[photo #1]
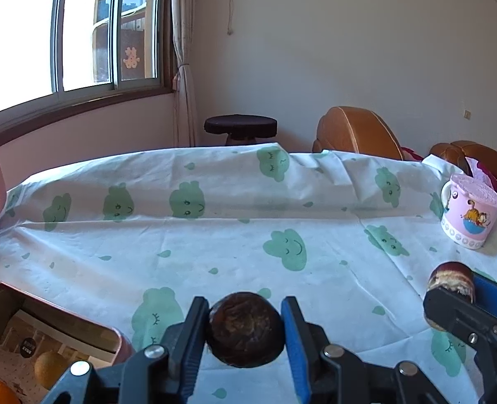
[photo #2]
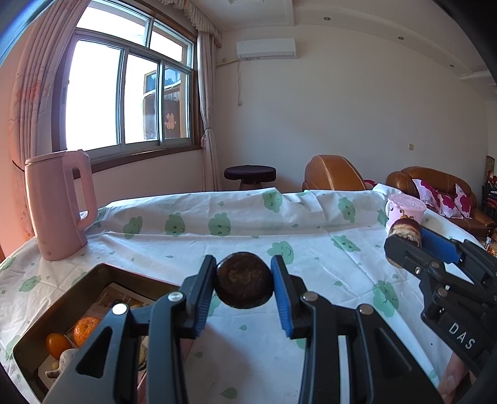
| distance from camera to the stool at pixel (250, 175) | 202.5 centimeters |
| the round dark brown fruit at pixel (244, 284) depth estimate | 10.2 centimeters |
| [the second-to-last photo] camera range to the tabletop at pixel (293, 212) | 31.0 centimeters |
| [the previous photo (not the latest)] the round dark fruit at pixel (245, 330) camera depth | 9.6 centimeters |
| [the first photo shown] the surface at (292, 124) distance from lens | 233.6 centimeters |
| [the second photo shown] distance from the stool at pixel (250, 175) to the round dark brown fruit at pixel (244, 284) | 197.3 centimeters |
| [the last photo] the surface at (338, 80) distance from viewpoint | 180.1 centimeters |
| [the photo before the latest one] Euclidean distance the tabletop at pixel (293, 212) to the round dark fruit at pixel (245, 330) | 22.5 centimeters |
